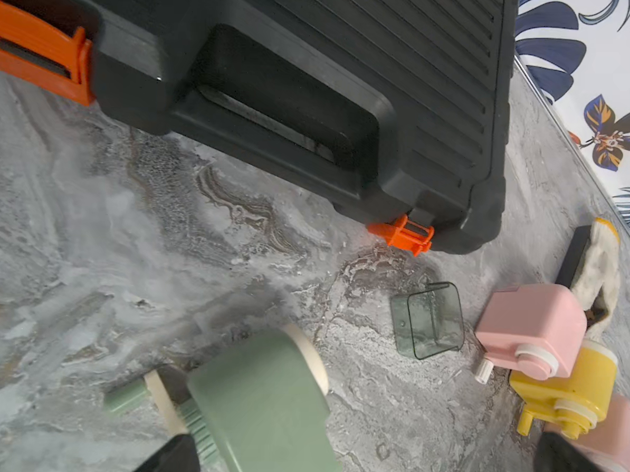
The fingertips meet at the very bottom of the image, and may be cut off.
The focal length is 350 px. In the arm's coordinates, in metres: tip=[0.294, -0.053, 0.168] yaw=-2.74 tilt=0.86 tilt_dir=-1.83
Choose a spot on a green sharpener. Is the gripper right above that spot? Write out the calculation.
Green sharpener: pixel (265, 426)
Spot straight below the gripper: (248, 391)
Gap right in the picture ~ 0.010 m
Gap up in the picture ~ -0.016 m
Picture right, in the arm's axes = (cos(yaw), sin(yaw)) = (cos(-2.74), sin(-2.74)) = (-0.920, -0.391)
Picture up, in the arm's axes = (-sin(yaw), cos(yaw)) = (0.391, -0.920)
Move = gap right * picture right + gap up * picture up = 0.010 * (-0.920, -0.391) + (-0.016) * (0.391, -0.920) = (-0.015, 0.011) m
Target = tip + move = (0.294, -0.053) + (-0.015, 0.011) = (0.279, -0.042) m
Length of the move = sqrt((-0.015)**2 + 0.011**2) = 0.019 m
Lined up (within 0.02 m)? 0.019 < 0.02, so yes
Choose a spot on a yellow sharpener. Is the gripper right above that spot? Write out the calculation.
Yellow sharpener: pixel (582, 388)
Spot straight below the gripper: (248, 391)
Gap right in the picture ~ 0.295 m
Gap up in the picture ~ -0.023 m
Picture right, in the arm's axes = (cos(yaw), sin(yaw)) = (cos(-2.74), sin(-2.74)) = (-0.920, -0.391)
Picture up, in the arm's axes = (-sin(yaw), cos(yaw)) = (0.391, -0.920)
Move = gap right * picture right + gap up * picture up = 0.295 * (-0.920, -0.391) + (-0.023) * (0.391, -0.920) = (-0.280, -0.094) m
Target = tip + move = (0.294, -0.053) + (-0.280, -0.094) = (0.014, -0.147) m
Length of the move = sqrt((-0.280)**2 + (-0.094)**2) = 0.295 m
Lined up (within 0.02 m)? 0.295 >= 0.02, so no
